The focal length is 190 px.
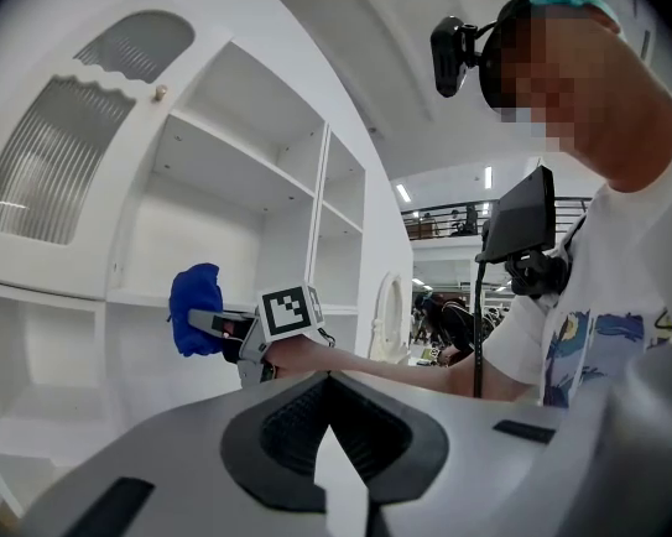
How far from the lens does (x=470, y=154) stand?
3838mm

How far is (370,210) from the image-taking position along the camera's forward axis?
141.4 cm

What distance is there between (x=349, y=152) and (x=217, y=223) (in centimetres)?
54.8

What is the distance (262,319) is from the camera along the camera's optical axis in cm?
21.0

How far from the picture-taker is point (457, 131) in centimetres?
354.5

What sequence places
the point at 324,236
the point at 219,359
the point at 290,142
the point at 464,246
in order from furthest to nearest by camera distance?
the point at 464,246 → the point at 324,236 → the point at 290,142 → the point at 219,359

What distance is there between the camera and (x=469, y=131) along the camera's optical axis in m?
3.419

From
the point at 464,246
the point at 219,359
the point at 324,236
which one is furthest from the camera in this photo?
the point at 464,246

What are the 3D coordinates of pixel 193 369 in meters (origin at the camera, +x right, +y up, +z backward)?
(-0.415, -0.291, -0.418)

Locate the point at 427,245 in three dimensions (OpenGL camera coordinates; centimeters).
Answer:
(203.8, 52.5, -395.1)

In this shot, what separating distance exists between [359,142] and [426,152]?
411.7cm

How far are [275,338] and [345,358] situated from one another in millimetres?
103

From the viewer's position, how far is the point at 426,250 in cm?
396.8

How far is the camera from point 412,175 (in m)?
4.801

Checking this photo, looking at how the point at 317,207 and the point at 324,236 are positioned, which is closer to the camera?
the point at 317,207

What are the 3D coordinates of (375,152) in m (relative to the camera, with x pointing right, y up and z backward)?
(0.377, 1.097, -1.613)

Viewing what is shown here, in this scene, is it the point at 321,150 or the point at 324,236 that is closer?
the point at 321,150

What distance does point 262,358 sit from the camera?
0.710 feet

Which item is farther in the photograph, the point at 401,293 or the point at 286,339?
the point at 401,293

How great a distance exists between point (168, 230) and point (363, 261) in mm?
642

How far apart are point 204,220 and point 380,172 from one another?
1.637 m

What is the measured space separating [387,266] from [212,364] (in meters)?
1.497

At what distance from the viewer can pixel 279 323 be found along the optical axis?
0.213 metres
